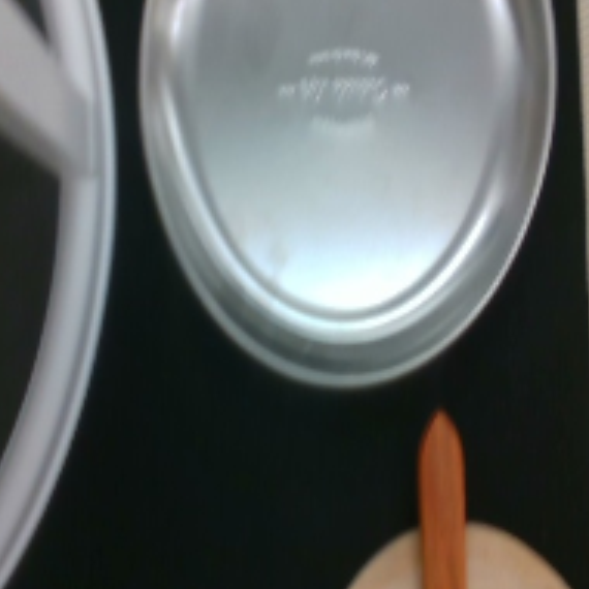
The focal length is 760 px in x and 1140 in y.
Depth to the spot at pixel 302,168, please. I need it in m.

0.320 meters

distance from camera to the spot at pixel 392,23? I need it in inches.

12.7 inches

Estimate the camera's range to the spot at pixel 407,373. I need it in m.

0.317 meters

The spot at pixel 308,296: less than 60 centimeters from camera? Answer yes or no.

yes

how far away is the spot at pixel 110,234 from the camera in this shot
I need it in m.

0.313 meters

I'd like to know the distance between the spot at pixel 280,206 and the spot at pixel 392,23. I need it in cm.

7.0 centimeters

